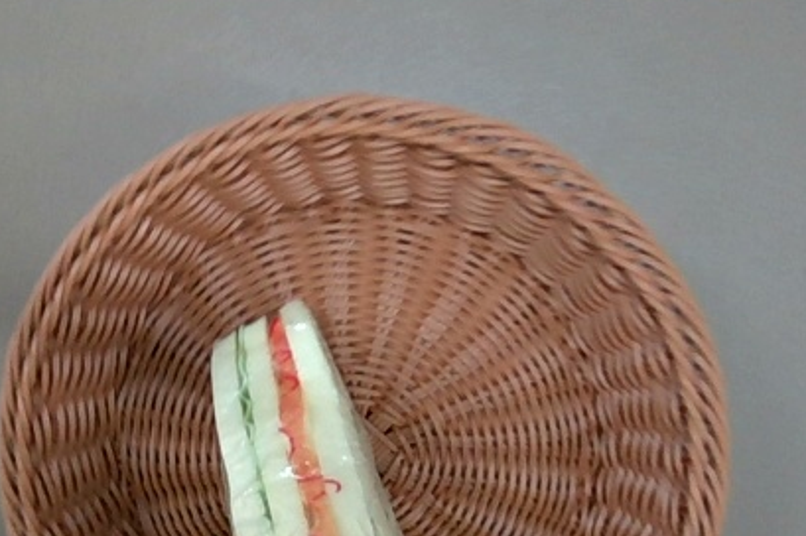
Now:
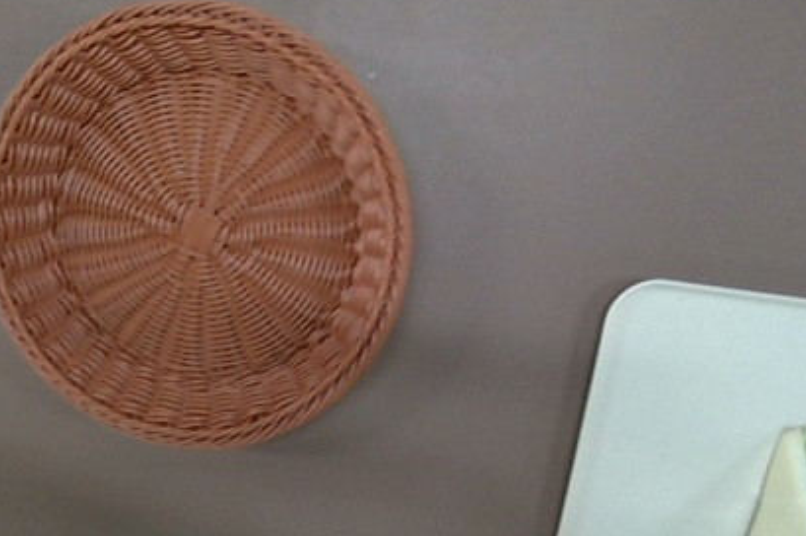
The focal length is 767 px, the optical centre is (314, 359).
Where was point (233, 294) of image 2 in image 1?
out of view
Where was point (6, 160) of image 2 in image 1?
[83, 283]
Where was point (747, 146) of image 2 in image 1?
out of view
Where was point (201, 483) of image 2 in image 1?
out of view
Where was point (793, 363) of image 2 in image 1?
out of view
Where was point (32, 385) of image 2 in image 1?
out of view
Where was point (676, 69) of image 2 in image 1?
out of view
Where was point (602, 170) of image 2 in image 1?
out of view
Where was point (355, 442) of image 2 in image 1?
out of view
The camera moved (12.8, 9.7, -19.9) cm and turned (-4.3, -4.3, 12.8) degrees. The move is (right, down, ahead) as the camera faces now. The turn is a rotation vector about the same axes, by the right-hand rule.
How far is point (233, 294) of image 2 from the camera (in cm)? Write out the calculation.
In image 1: out of view, so can't triangulate
Depth ≈ 54.8 cm
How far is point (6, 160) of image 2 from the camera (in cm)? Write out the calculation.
In image 1: (83, 283)
Lens distortion: small
With the camera's turn undone = (83, 283) rotated by (4.3, 4.3, -12.8) degrees = (125, 273)
Parallax in x = 125 - 6 = 119 px
Pixels from centre = 125 - 314 = -189 px
Depth = (focal length · move right - pixels from centre · move ahead) / parallax = (767 · 12.8 - (-189) · (-19.9)) / 119 = (9817.6 - 3761.1) / 119 = 6056.5 / 119 = 50.9 cm
